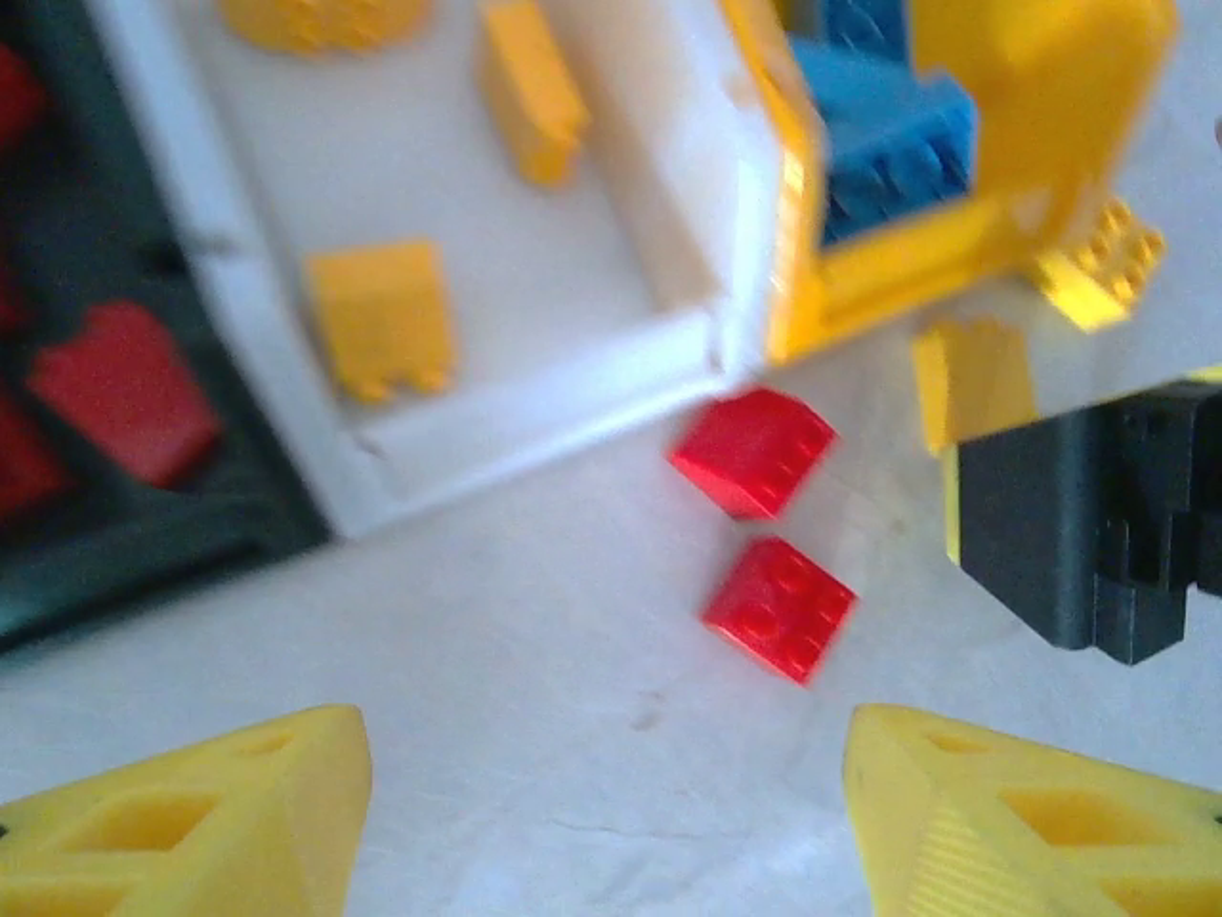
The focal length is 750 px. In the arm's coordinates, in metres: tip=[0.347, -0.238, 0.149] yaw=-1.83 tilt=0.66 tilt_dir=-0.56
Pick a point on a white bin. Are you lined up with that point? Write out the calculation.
White bin: at (632, 384)
Going straight down, the gripper lands at: (506, 657)
Error right in the image ≈ 0.028 m
Error up in the image ≈ 0.070 m
Image right, in the arm's axes = (cos(yaw), sin(yaw)) = (cos(-1.83), sin(-1.83)) = (-0.256, -0.967)
Image up, in the arm's axes = (-sin(yaw), cos(yaw)) = (0.967, -0.256)
Move = error right · image right + error up · image up = 0.028 · (-0.256, -0.967) + 0.070 · (0.967, -0.256) = (0.061, -0.045) m
Target = tip + move = (0.347, -0.238) + (0.061, -0.045) = (0.408, -0.283) m
Length of the move = √(0.061² + (-0.045)²) = 0.076 m
Lined up (within 0.02 m)? 0.076 ≥ 0.02, so no
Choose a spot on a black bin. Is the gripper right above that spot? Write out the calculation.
Black bin: at (115, 554)
Going straight down, the gripper lands at: (506, 657)
Error right in the image ≈ -0.089 m
Error up in the image ≈ 0.027 m
Image right, in the arm's axes = (cos(yaw), sin(yaw)) = (cos(-1.83), sin(-1.83)) = (-0.256, -0.967)
Image up, in the arm's axes = (-sin(yaw), cos(yaw)) = (0.967, -0.256)
Move = error right · image right + error up · image up = -0.089 · (-0.256, -0.967) + 0.027 · (0.967, -0.256) = (0.049, 0.079) m
Target = tip + move = (0.347, -0.238) + (0.049, 0.079) = (0.396, -0.159) m
Length of the move = √(0.049² + 0.079²) = 0.093 m
Lined up (within 0.02 m)? 0.093 ≥ 0.02, so no
